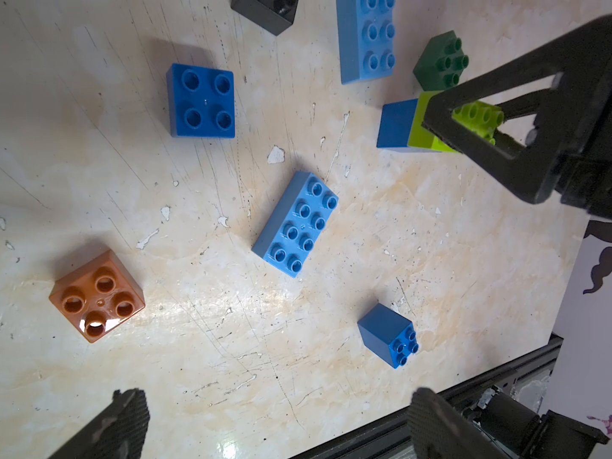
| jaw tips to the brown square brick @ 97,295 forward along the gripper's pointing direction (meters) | 0.055 |
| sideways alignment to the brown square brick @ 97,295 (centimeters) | 8.9 to the left |
